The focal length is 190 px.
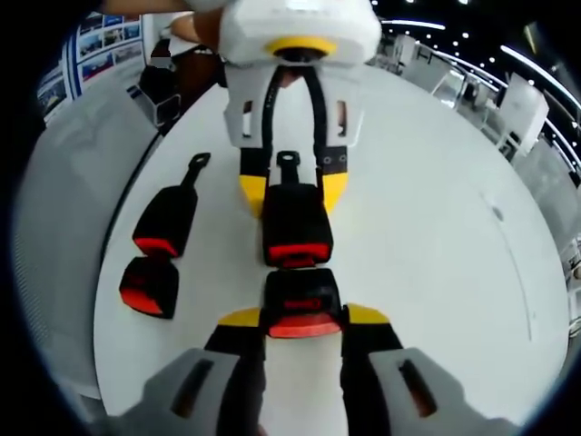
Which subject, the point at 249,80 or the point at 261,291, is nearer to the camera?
the point at 249,80

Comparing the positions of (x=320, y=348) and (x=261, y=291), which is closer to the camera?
(x=320, y=348)

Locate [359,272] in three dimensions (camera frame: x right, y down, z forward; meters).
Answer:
(0.052, 0.042, 0.151)

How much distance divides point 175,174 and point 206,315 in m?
0.187

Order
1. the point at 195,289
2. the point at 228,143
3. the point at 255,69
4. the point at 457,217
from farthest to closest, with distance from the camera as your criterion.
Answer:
the point at 228,143
the point at 457,217
the point at 195,289
the point at 255,69

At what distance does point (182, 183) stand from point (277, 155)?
12.2 cm

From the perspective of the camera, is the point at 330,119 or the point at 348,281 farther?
the point at 348,281

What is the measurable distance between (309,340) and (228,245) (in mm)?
103

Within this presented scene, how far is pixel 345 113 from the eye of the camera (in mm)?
114

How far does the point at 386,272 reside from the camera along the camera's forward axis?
0.150 meters

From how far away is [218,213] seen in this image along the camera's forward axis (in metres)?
0.180

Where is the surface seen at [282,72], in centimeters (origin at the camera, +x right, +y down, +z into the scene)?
(-1.0, -10.2, 10.2)

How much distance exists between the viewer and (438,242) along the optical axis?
0.170 m

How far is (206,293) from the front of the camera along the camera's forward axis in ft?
0.439

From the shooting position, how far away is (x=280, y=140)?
0.261m

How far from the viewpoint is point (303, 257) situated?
5.42 inches

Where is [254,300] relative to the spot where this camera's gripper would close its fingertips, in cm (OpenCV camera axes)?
(-3.6, -0.2, 0.9)

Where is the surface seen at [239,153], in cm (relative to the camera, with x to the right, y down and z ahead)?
(-7.8, -9.3, 24.0)

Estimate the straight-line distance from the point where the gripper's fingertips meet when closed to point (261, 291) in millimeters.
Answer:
35

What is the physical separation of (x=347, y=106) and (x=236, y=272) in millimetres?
150

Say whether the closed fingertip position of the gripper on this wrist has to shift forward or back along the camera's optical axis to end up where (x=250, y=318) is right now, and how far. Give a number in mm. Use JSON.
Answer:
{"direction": "back", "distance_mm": 36}

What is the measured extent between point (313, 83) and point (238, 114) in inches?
2.16

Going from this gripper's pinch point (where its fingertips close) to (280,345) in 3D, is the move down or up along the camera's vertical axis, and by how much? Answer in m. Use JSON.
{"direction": "down", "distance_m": 0.027}

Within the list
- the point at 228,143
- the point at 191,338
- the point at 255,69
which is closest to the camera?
the point at 255,69

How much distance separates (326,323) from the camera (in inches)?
4.11

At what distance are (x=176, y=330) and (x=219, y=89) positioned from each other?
0.626 metres

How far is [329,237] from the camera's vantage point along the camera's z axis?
0.441 feet
